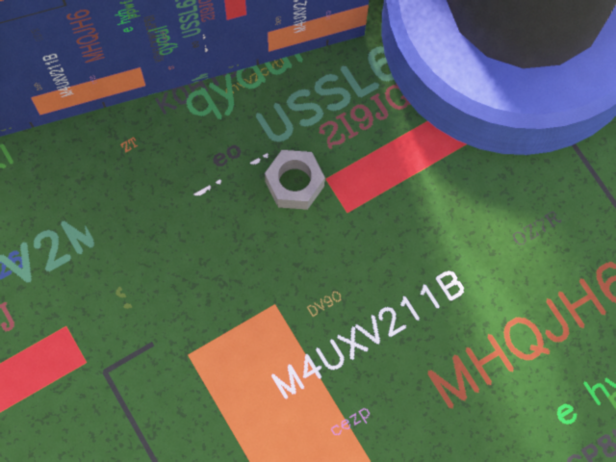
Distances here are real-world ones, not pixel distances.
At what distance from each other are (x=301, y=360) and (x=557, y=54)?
14.2 centimetres

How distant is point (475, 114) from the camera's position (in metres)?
0.440

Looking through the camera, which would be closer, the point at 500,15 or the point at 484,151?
the point at 500,15

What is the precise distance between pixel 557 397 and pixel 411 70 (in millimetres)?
129

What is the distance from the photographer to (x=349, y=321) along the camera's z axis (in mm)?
450

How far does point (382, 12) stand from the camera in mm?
478

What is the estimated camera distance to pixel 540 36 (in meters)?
0.416

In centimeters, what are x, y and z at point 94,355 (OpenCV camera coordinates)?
(-7.7, 4.5, 44.6)

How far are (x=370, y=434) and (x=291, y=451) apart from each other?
0.029m

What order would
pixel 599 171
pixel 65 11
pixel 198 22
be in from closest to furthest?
pixel 65 11 < pixel 198 22 < pixel 599 171

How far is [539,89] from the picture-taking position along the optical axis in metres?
0.439

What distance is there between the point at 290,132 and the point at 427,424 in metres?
0.122

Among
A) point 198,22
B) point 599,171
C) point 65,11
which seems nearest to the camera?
point 65,11

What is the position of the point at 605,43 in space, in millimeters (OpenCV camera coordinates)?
(107, -67, 444)

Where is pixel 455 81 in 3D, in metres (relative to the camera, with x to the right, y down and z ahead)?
(0.053, -0.053, 0.440)

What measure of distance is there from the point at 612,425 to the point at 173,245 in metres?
0.172

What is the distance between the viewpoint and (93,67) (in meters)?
0.437

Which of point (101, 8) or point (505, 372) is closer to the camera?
point (101, 8)

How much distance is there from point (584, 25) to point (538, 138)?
5.0 cm

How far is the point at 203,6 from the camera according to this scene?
419 millimetres

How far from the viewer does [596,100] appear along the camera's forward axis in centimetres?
43.8

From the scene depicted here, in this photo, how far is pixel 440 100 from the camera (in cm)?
44.5
